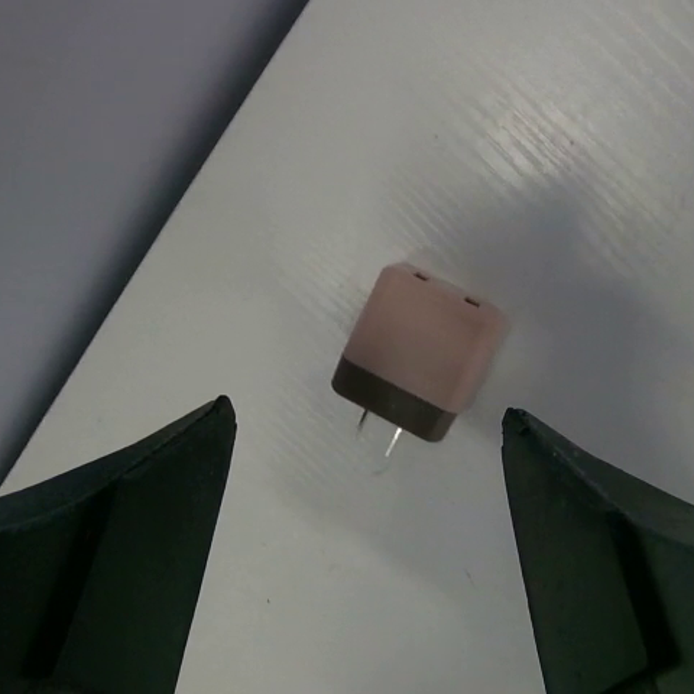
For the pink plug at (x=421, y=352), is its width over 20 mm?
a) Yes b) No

a

